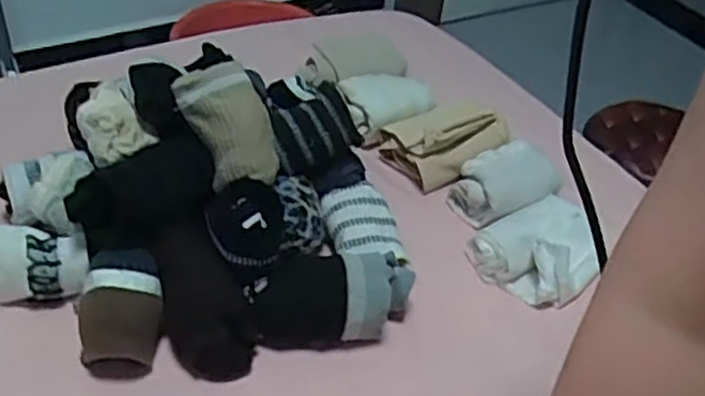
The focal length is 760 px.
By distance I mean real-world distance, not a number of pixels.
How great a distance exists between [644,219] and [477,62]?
0.71 meters

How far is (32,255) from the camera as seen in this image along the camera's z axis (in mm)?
556

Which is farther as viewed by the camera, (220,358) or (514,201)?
(514,201)

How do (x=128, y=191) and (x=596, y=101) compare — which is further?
(x=596, y=101)

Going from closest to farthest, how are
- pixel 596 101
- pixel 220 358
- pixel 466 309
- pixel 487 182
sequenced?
pixel 220 358
pixel 466 309
pixel 487 182
pixel 596 101

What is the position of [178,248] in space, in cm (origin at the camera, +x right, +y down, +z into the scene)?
(-12.6, 3.7, 55.1)

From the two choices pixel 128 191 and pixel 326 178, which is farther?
pixel 326 178

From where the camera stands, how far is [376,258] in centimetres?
57.5

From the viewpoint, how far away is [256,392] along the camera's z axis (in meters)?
0.55

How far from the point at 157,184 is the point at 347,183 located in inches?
6.33

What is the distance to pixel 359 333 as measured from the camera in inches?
22.06

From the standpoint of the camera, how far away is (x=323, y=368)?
1.857 feet

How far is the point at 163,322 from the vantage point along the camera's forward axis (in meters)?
0.54

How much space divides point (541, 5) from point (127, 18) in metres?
1.15

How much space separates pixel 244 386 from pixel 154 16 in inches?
57.13

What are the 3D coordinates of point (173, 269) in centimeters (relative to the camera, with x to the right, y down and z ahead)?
(-12.9, 5.1, 54.7)

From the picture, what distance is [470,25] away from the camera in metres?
2.05

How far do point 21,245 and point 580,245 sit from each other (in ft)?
1.43

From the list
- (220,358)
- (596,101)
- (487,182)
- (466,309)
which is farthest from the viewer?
(596,101)

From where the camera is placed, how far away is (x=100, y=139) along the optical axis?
61.1 centimetres

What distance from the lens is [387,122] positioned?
73.8cm

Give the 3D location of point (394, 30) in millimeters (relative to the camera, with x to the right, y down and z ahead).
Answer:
(52, -209, 946)

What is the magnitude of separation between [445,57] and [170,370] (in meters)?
0.57
